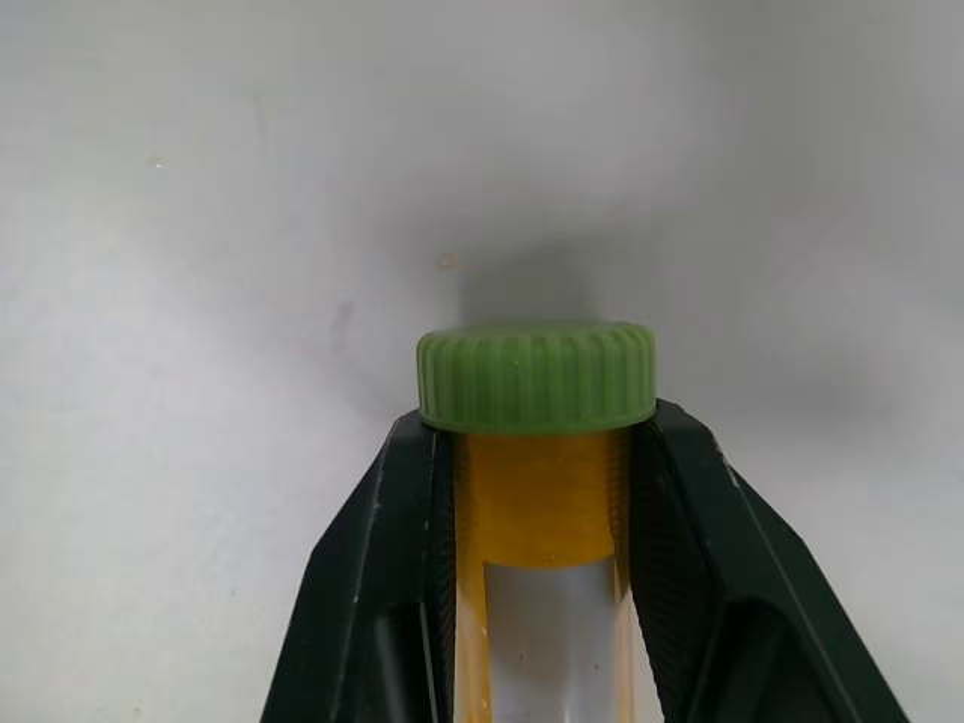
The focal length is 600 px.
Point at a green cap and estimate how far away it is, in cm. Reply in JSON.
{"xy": [520, 377], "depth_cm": 7.2}
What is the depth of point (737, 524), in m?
0.063
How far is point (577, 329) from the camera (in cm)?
7.5
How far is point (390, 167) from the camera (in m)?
0.096
